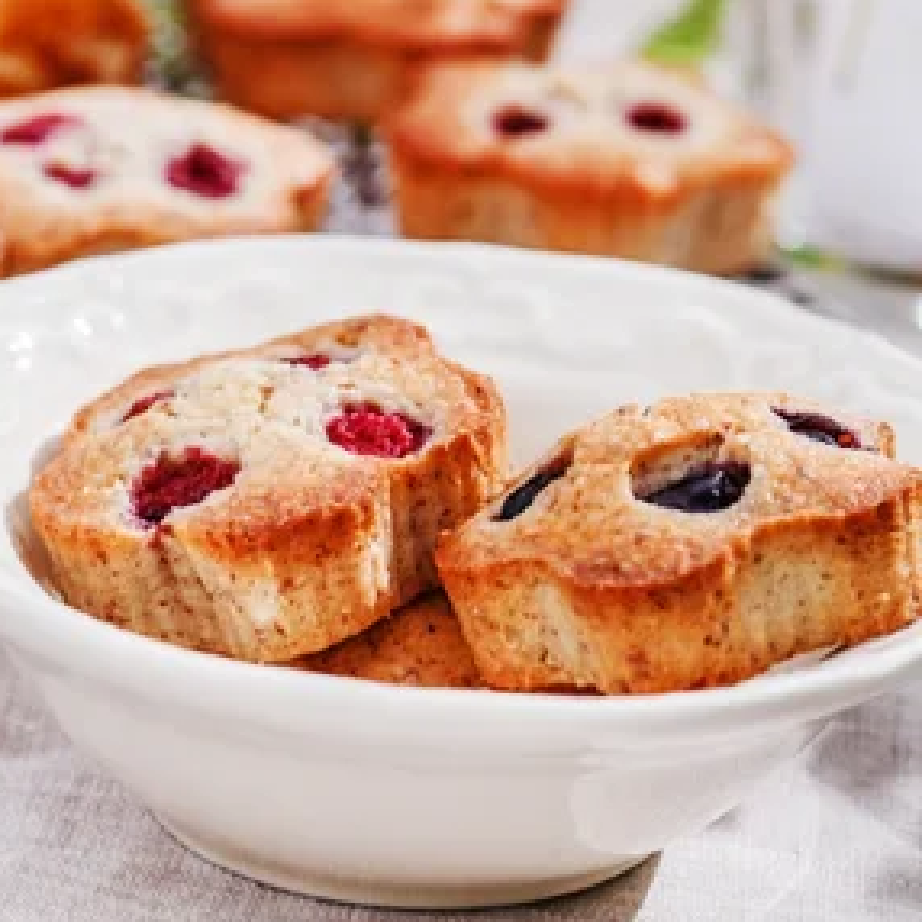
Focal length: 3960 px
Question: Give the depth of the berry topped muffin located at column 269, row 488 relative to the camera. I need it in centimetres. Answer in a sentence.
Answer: The range from the camera to the berry topped muffin located at column 269, row 488 is 61.4 cm.

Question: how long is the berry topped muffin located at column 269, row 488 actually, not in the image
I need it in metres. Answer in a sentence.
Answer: At full length, the berry topped muffin located at column 269, row 488 measures close to 0.075 m.

